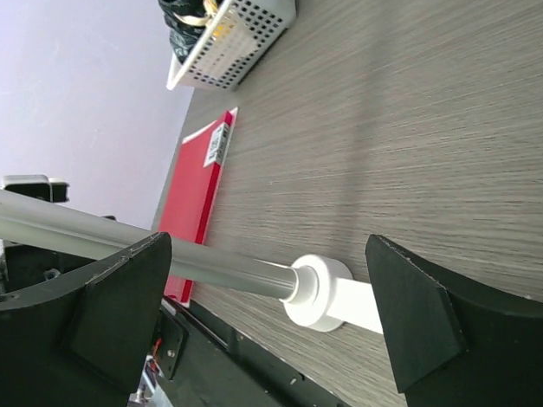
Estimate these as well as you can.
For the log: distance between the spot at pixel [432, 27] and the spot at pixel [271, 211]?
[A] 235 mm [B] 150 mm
A

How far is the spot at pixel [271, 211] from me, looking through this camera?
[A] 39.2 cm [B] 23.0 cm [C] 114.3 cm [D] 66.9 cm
A

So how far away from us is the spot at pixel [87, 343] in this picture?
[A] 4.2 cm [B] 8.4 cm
B

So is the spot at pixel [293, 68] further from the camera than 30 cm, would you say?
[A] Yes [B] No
A

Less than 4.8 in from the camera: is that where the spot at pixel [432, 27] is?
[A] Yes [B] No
B

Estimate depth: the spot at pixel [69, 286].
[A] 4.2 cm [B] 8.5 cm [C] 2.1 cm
B

